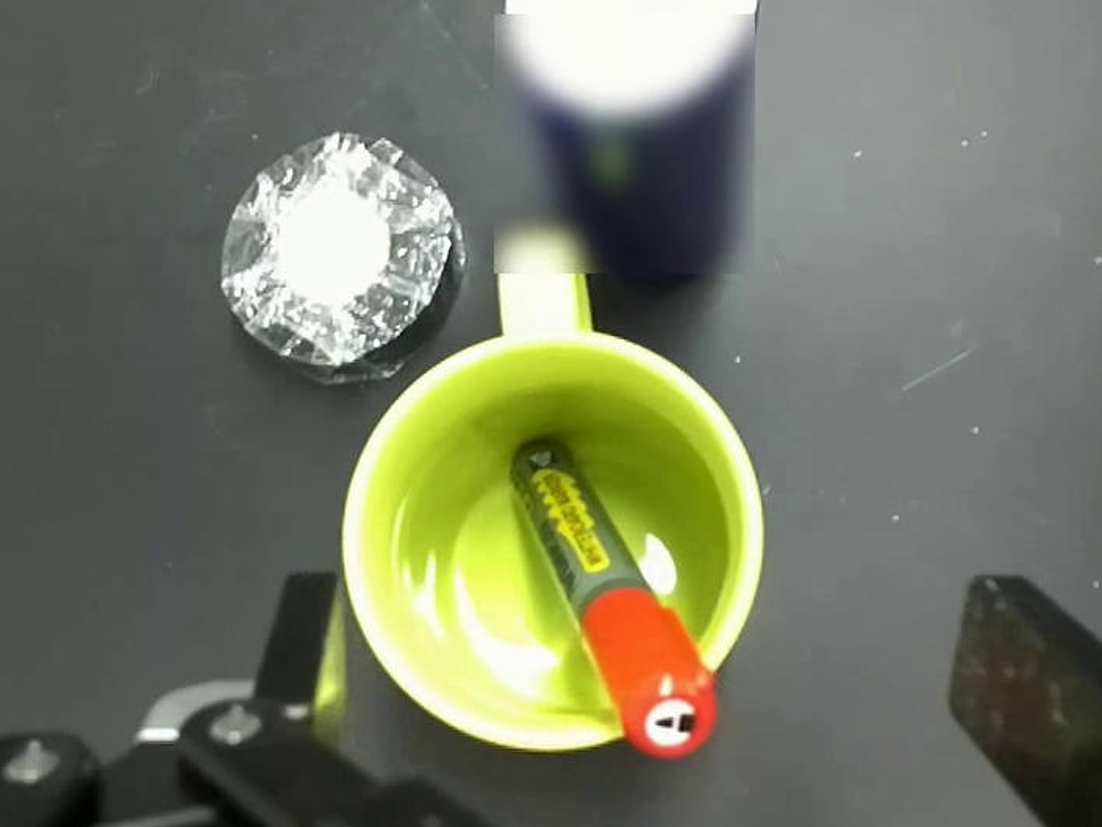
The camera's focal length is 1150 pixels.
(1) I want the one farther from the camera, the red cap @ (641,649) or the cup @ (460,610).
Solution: the cup
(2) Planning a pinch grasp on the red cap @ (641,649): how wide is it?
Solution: 1.9 cm
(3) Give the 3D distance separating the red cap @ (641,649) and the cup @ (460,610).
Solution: 10.7 cm
